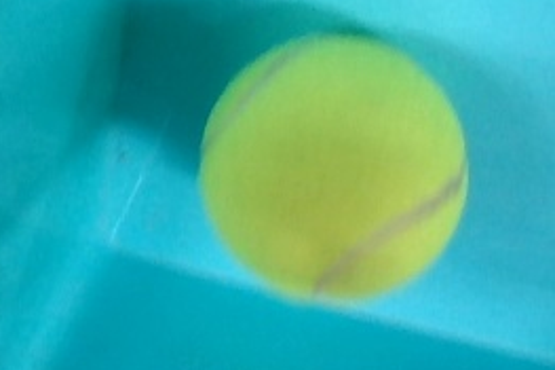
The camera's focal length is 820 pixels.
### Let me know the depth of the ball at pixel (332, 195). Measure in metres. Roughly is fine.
0.19 m

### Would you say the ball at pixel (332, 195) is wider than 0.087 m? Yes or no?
no

